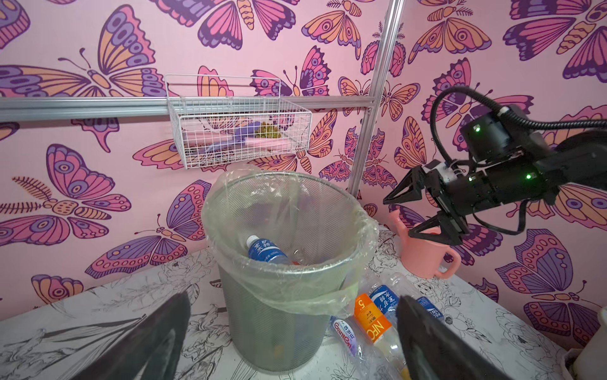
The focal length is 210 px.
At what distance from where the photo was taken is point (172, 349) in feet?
0.271

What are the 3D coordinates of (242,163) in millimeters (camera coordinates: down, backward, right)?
(-61, -623, -148)

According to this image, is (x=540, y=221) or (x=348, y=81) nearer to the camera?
(x=540, y=221)

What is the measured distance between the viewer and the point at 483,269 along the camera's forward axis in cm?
61.9

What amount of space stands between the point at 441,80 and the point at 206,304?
2.804 ft

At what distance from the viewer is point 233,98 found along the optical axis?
0.494 m

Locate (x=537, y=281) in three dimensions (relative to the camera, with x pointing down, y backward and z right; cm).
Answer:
(22.3, -53.0, 61.1)

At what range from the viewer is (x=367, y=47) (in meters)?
0.708

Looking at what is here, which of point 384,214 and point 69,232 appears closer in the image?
point 69,232

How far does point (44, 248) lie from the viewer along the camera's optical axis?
0.441 metres

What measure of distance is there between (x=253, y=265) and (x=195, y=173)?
395 mm

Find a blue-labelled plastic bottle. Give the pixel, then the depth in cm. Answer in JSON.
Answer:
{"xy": [266, 251], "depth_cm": 41.4}

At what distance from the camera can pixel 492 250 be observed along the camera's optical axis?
59.5 cm

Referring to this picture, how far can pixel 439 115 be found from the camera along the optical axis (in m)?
0.644

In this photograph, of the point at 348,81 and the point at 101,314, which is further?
the point at 348,81

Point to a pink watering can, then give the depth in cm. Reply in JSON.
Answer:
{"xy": [423, 256], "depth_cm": 59.8}

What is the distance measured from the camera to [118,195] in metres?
0.481

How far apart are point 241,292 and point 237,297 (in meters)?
0.024

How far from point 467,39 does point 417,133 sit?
25.0 centimetres
